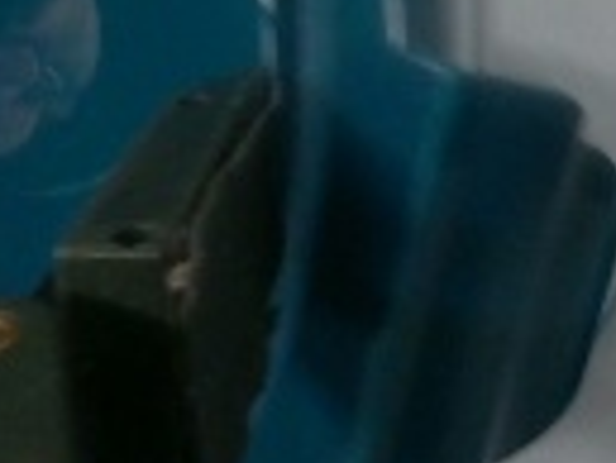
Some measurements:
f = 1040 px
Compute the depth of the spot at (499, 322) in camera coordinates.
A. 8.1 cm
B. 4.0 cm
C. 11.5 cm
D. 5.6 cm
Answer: C.
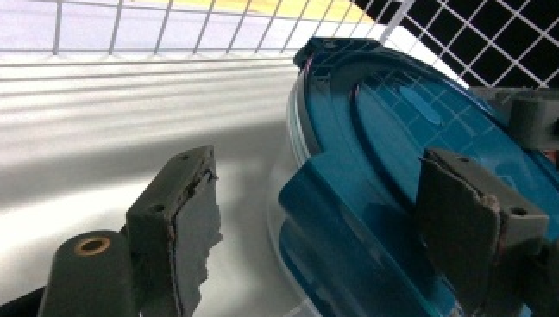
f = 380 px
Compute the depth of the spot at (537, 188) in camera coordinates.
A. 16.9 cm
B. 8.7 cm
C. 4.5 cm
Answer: A.
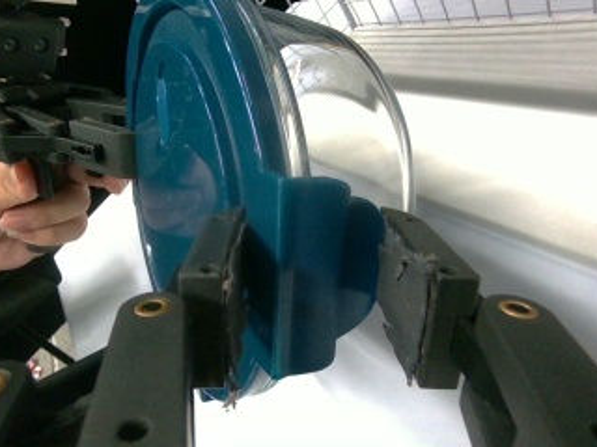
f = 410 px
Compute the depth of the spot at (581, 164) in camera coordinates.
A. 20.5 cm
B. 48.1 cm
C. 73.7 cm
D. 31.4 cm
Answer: A.
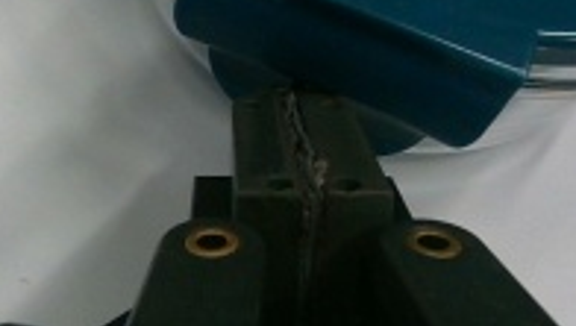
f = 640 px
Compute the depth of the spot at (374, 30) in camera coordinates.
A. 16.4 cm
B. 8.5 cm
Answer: B.
